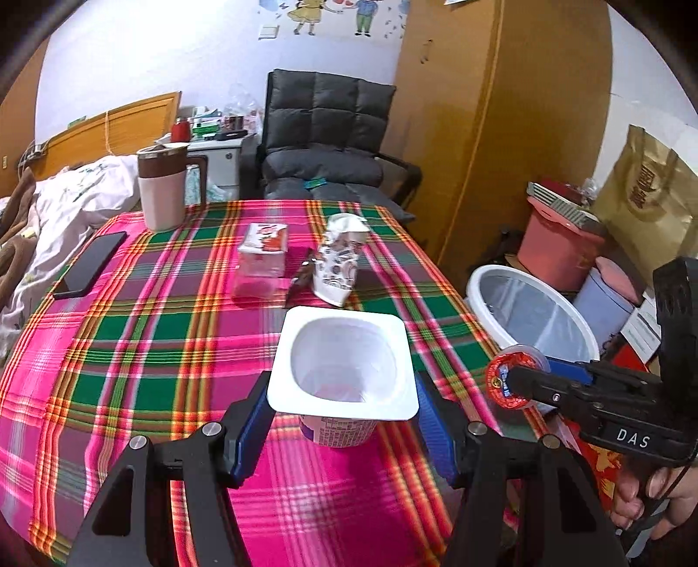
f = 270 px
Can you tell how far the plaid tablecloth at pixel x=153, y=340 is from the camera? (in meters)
0.196
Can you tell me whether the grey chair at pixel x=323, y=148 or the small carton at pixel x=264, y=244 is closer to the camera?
small carton
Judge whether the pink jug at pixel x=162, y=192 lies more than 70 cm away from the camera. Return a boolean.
False
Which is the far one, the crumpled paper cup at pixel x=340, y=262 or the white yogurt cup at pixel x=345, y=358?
crumpled paper cup
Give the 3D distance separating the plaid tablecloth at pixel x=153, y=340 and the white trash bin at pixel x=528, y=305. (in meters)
0.554
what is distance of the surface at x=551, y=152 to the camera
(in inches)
20.1
